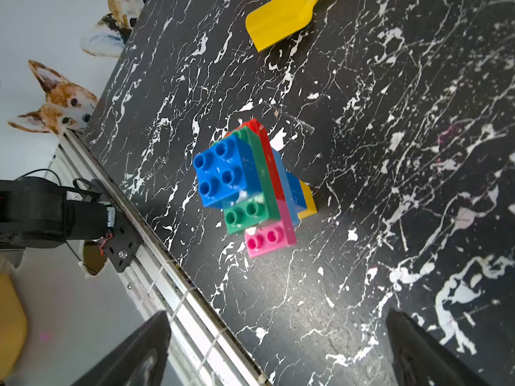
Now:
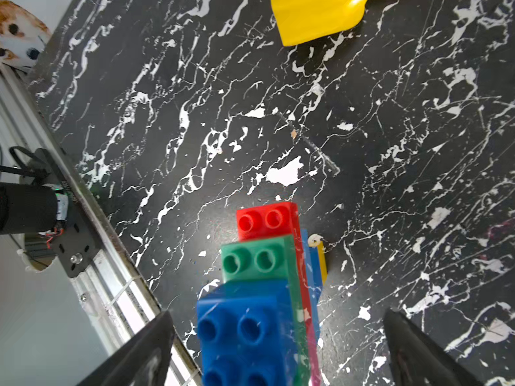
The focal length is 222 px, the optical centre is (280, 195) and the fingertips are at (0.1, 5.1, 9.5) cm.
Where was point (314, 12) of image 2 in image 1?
[277, 25]
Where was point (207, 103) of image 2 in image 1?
[211, 111]
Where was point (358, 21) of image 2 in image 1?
[309, 21]
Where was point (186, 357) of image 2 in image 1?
[213, 315]
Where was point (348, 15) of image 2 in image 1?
[302, 20]
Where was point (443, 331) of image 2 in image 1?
[420, 231]
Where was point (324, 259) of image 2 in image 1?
[312, 199]
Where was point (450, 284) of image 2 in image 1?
[417, 190]
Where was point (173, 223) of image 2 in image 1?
[194, 207]
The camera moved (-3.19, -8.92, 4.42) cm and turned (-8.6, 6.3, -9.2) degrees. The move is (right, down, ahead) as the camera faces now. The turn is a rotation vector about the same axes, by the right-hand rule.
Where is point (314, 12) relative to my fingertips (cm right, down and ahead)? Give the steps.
Same point in image 1: (277, 25)
Lens distortion: small, but non-square pixels can throw off triangulation
Estimated depth ~ 21.4 cm
Right of the camera ~ 3.2 cm
Down from the camera ~ -16.5 cm
From the fingertips = (right, down, depth) - fingertips = (3.2, -16.5, 21.4) - (0.1, 5.1, 9.5) = (3.1, -21.6, 11.9) cm
If I closed now, would that point be between the fingertips? no
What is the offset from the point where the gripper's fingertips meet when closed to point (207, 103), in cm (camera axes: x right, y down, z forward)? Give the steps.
Same point in image 1: (211, 111)
Lens distortion: small
Without the rotation = (211, 111) rotated by (8.6, -6.3, 9.2) degrees = (196, 52)
Shift in y = 52 - 103 = -51 px
Pixels from centre = 52 - 195 = -143 px
Depth = (focal length * move down - pixels from centre * move ahead) / shift = (222 * (-8.92) - (-143) * 4.42) / (-51) = (-1980.24 - (-632.06)) / (-51) = -1348.18 / (-51) = 26.4 cm
Right of the camera ~ -8.7 cm
Down from the camera ~ -10.3 cm
From the fingertips = (right, down, depth) - fingertips = (-8.7, -10.3, 26.4) - (0.1, 5.1, 9.5) = (-8.8, -15.4, 16.9) cm
If I closed now, would that point be between the fingertips? no
